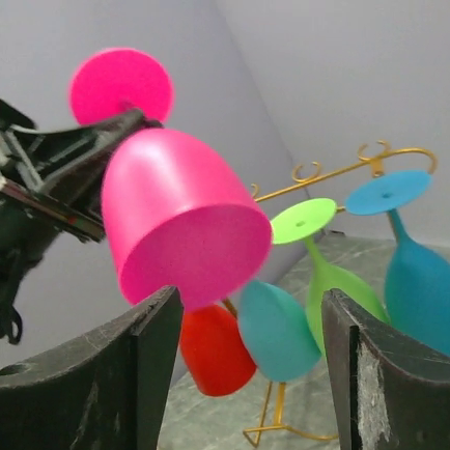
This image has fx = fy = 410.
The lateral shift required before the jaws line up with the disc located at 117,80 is 10.3 centimeters left.
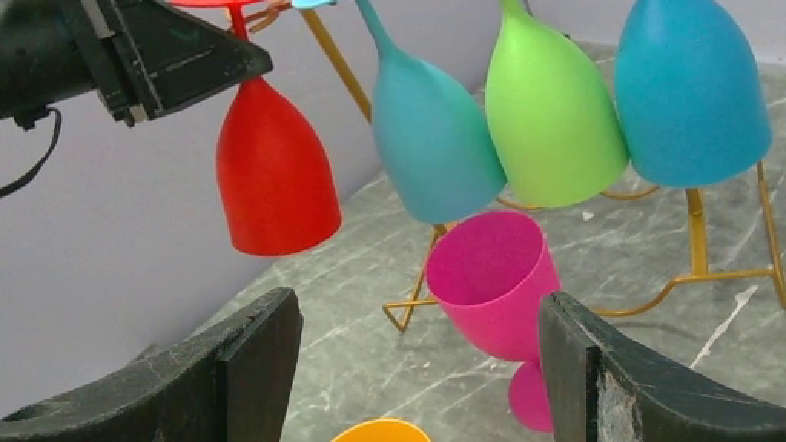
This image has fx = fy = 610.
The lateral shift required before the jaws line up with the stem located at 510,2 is 4.1 centimeters right.
